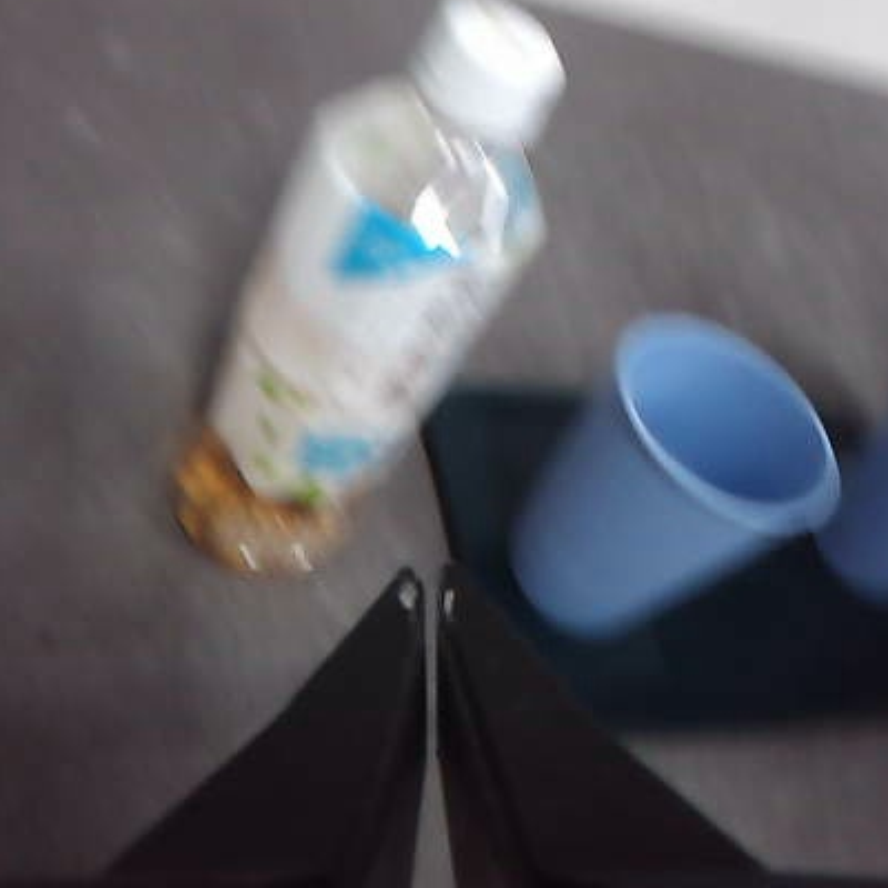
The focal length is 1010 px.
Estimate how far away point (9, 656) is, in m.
0.31
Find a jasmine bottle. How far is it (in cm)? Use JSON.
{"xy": [382, 278], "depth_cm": 25.0}
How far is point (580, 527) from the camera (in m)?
0.35
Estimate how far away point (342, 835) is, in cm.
7.2
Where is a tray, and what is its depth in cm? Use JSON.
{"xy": [771, 633], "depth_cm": 42.3}
